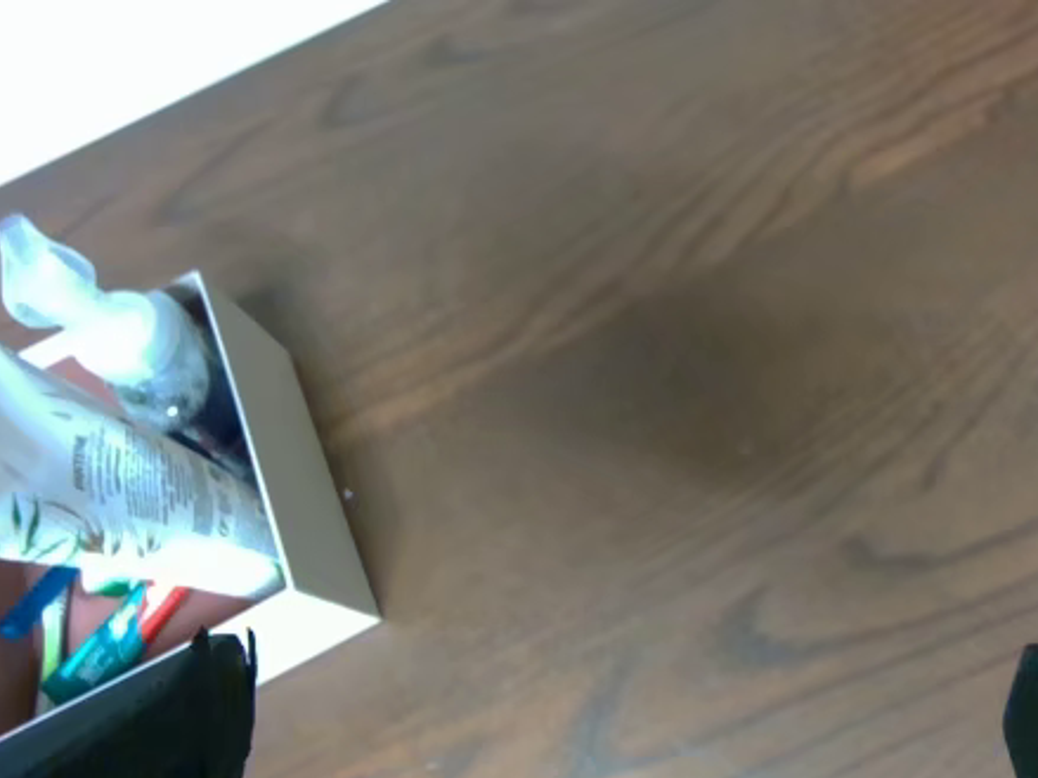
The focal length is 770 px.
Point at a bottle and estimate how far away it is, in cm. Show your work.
Position in the image: (143, 344)
Edge pixels: (98, 374), (164, 296)
Apparent size = sqrt((164 - 98)^2 + (374 - 296)^2) = 102 px
Actual size: about 4.6 cm
Depth = focal length * actual size / apparent size = 770 * 4.6 / 102 = 34.7 cm
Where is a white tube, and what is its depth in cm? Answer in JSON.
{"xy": [83, 493], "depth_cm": 26.5}
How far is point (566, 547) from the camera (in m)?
0.410
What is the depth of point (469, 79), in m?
0.551
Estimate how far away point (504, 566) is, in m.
0.411
